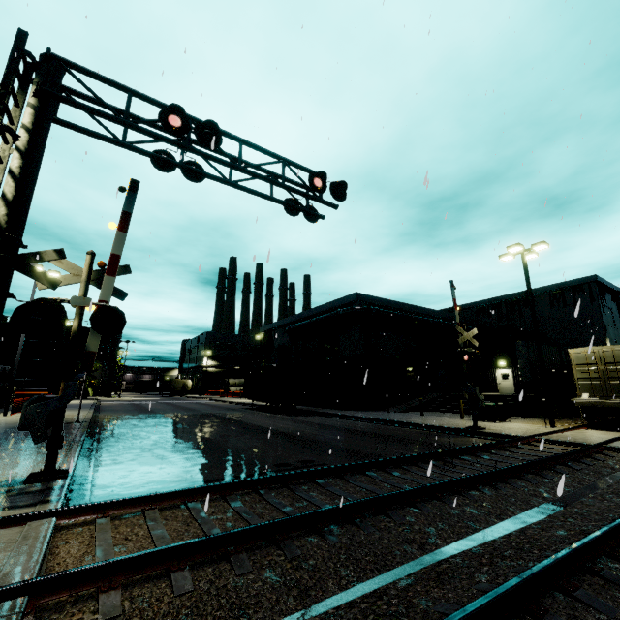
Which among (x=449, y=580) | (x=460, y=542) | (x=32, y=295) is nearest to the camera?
(x=449, y=580)

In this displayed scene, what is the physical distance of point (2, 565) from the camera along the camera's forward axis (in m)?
3.39

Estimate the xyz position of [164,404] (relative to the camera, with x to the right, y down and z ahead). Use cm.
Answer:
(-1808, 1171, 3844)

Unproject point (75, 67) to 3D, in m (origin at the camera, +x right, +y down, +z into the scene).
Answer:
(-5.13, -5.30, 6.77)

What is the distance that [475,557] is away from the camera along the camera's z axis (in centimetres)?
406

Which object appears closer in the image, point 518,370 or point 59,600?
point 59,600

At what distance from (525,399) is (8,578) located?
91.5 ft

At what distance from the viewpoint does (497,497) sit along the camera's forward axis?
244 inches

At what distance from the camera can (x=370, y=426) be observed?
18016mm

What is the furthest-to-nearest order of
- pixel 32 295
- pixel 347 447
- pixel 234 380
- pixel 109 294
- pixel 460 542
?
pixel 234 380 > pixel 32 295 > pixel 347 447 > pixel 109 294 > pixel 460 542

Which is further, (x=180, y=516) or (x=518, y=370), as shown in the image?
(x=518, y=370)

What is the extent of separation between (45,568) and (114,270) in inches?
248

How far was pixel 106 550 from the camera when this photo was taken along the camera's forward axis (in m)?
3.93

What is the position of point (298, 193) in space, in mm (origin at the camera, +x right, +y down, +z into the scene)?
(-344, -3601, 9562)

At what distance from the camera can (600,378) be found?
16.1 meters

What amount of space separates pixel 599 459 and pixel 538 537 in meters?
7.32

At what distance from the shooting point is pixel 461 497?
6.07m

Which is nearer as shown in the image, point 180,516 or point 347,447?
point 180,516

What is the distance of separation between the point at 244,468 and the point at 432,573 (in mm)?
5964

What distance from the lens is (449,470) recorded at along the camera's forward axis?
8156mm

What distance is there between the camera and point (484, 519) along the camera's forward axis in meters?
5.27

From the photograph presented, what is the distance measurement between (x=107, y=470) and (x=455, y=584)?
8595mm

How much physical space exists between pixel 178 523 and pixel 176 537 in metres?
0.47
